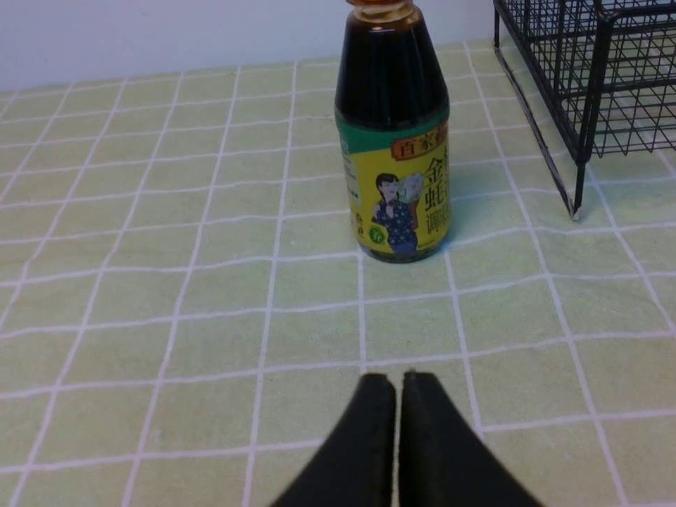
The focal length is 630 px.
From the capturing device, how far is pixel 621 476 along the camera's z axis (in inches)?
9.38

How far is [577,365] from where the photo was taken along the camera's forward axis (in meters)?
0.278

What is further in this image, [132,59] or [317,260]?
[132,59]

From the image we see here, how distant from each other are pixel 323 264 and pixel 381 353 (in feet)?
0.239

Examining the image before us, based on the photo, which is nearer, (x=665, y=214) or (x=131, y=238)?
(x=665, y=214)

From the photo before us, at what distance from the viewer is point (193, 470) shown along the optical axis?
0.875 ft

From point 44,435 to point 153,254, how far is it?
0.394 feet

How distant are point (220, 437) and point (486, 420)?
11.4cm

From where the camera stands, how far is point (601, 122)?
42.0 cm

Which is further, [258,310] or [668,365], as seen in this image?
[258,310]

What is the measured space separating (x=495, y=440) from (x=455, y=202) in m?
0.162

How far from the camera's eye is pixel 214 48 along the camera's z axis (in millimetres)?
552

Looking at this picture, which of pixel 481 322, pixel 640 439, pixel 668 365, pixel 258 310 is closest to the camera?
pixel 640 439

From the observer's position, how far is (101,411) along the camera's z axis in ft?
0.971

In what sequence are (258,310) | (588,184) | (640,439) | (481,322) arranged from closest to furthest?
(640,439) < (481,322) < (258,310) < (588,184)

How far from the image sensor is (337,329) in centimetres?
31.4

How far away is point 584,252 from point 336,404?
6.16 inches

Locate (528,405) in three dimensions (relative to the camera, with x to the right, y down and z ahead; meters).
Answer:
(0.081, 0.065, 0.267)

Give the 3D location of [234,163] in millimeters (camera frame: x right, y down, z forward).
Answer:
(-71, -62, 445)

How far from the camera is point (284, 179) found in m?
0.421

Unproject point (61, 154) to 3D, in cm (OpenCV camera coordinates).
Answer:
(-19.9, -7.1, 47.8)

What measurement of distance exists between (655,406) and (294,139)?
297mm

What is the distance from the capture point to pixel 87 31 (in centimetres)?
54.3
